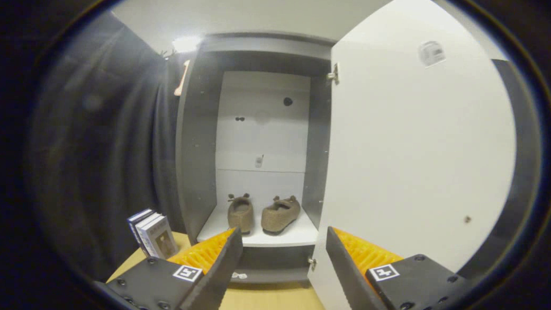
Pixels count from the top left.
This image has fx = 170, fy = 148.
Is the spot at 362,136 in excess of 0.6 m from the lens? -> no
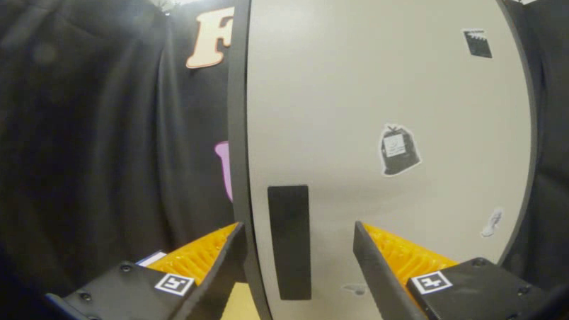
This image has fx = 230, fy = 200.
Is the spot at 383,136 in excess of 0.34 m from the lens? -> no
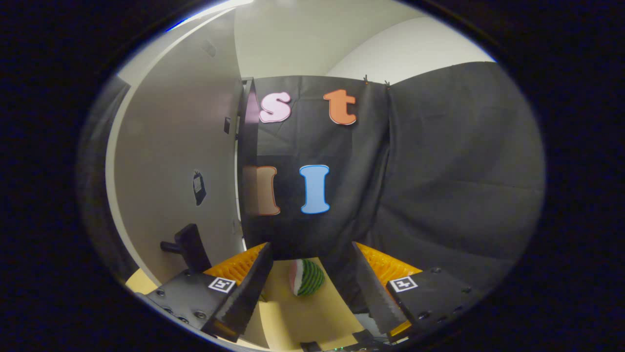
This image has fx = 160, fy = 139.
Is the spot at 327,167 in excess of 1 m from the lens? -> no
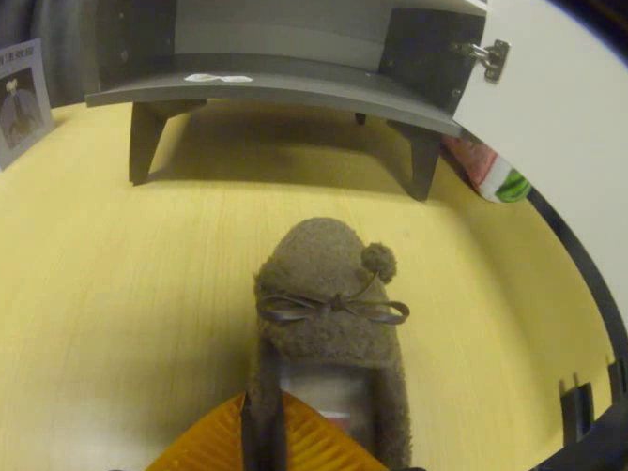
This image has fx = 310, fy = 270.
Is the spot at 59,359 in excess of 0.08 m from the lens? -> yes
